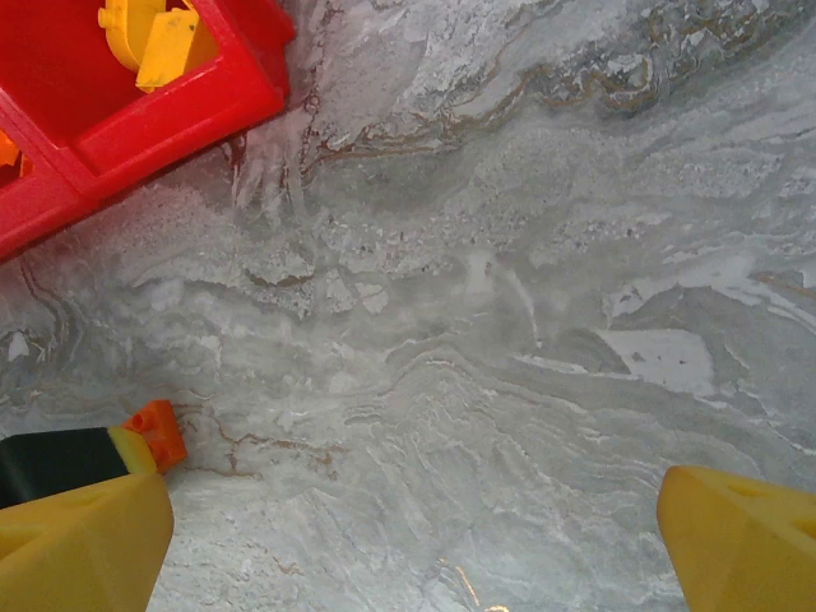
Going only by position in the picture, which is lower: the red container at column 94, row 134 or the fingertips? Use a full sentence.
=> In the picture, the fingertips appear lower than the red container at column 94, row 134.
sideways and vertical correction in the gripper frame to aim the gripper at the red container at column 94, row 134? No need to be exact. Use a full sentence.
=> The alignment correction needed for the red container at column 94, row 134 in the gripper's frame is 6 in to the left and 2 in up.
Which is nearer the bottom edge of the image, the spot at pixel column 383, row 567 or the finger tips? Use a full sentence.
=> The spot at pixel column 383, row 567 is nearer the bottom of the image than the finger tips.
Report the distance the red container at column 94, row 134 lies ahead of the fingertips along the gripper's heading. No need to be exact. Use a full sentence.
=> In the pointing direction, the distance still to close between the jaws and the red container at column 94, row 134 is 7 in.
